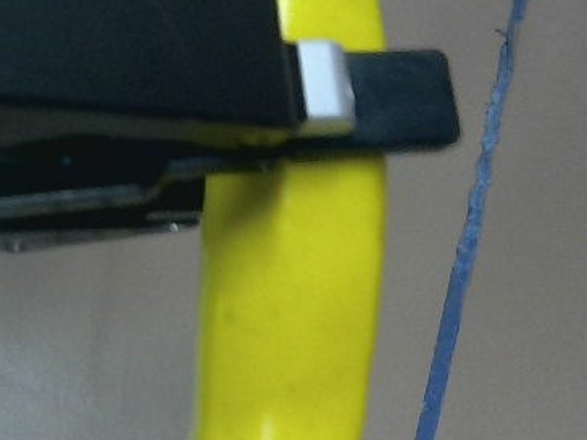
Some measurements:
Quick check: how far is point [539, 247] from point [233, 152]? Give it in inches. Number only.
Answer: 11.1
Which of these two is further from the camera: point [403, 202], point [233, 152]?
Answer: point [403, 202]
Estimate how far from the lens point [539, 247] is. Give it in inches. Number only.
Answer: 15.4
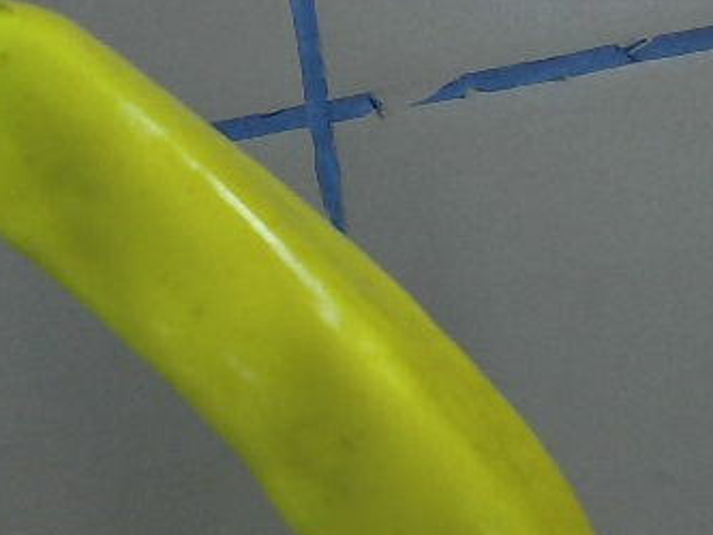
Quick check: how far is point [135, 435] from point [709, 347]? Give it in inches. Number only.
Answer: 8.7
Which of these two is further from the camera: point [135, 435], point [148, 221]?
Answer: point [135, 435]
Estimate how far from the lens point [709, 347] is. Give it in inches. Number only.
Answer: 14.2
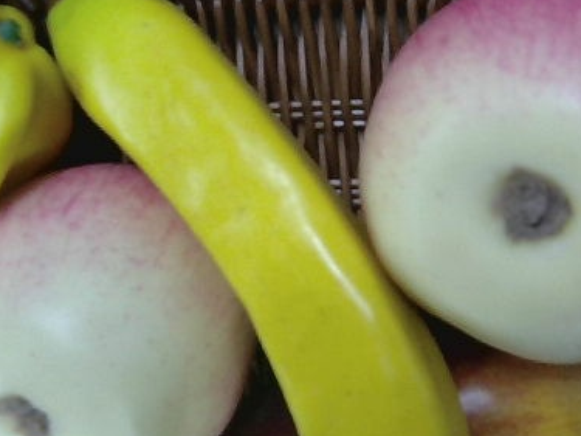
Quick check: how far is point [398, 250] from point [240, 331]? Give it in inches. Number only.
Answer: 2.0
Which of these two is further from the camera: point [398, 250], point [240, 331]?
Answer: point [240, 331]
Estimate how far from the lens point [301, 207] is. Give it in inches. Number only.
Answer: 5.7
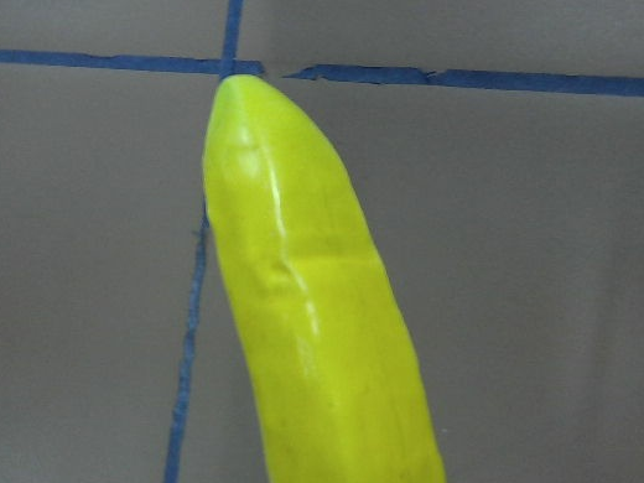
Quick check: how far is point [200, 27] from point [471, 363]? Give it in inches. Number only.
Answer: 10.6
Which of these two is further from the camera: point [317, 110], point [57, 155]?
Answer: point [57, 155]
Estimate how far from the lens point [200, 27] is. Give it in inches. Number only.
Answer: 14.7
